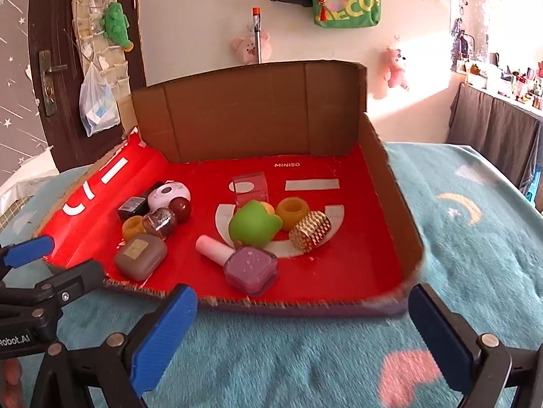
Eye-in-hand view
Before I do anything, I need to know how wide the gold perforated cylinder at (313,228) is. 0.025 meters.
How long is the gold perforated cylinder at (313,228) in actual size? 0.038 meters.
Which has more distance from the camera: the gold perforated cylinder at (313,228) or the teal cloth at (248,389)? The gold perforated cylinder.
